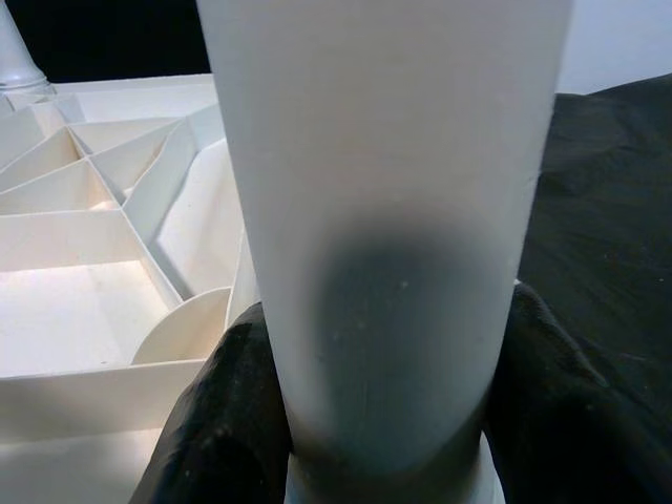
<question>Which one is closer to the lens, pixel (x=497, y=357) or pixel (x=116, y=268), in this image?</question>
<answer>That would be pixel (x=497, y=357).</answer>
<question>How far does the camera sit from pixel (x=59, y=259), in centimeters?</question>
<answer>It's about 23.4cm away.</answer>
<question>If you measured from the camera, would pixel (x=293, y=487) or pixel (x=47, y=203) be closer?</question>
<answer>It's pixel (x=293, y=487).</answer>
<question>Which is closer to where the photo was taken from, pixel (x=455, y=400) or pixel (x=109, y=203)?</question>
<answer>pixel (x=455, y=400)</answer>
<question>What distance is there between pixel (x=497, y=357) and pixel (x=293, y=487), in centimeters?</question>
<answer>approx 4.1cm</answer>
